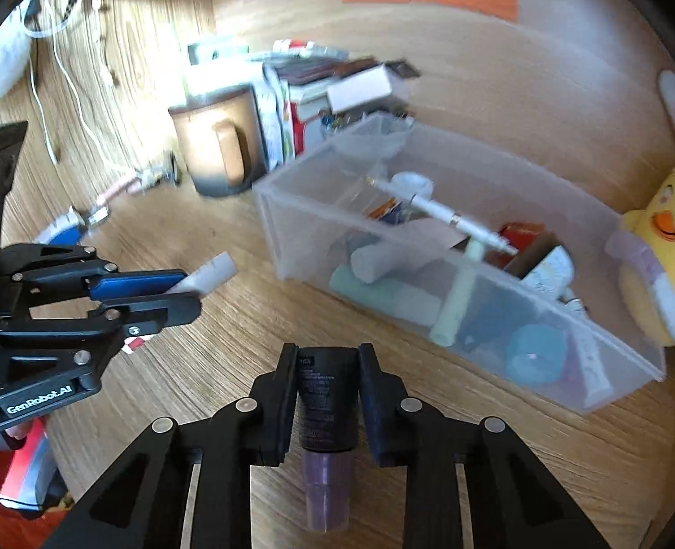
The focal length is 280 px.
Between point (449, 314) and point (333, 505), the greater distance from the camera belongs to point (449, 314).
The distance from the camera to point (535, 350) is 11 cm.
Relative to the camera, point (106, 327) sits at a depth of 8 cm.
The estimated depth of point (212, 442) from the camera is 6 cm.
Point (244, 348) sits 16 cm from the camera.
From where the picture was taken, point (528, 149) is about 24 cm away.
